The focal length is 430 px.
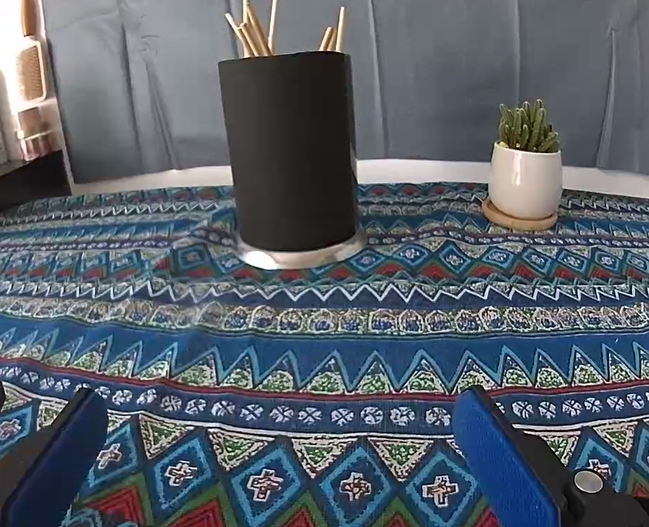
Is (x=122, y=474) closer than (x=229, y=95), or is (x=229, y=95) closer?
(x=122, y=474)

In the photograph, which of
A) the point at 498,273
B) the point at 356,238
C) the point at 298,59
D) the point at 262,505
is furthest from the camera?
the point at 356,238

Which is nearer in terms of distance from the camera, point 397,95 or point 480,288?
point 480,288

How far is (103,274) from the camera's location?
0.349 m

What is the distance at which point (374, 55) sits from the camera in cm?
55.8

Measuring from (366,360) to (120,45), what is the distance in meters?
0.665

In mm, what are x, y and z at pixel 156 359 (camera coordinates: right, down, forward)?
(-99, 58, 240)

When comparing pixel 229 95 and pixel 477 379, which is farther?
pixel 229 95

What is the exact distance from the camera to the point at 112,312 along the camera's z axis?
284 mm

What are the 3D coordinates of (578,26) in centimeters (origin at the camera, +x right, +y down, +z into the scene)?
(38.2, -34.1, 47.9)

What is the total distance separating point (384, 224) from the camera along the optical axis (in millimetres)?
417

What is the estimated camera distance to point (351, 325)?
10.49 inches

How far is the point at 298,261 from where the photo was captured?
1.127 ft

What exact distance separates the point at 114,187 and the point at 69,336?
1.777 ft

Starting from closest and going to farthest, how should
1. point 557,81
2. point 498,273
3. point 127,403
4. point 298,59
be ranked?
1. point 127,403
2. point 298,59
3. point 498,273
4. point 557,81

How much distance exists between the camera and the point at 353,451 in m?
0.175

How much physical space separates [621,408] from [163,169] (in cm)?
71.1

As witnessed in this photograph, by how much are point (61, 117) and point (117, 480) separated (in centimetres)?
75.6

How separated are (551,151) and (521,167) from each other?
0.142 ft

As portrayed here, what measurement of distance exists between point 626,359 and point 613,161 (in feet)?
1.612

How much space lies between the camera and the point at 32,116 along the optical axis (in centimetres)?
64.3

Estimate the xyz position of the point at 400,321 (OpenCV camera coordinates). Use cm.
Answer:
(4.8, 3.6, 26.8)

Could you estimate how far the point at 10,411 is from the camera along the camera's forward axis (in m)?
0.188
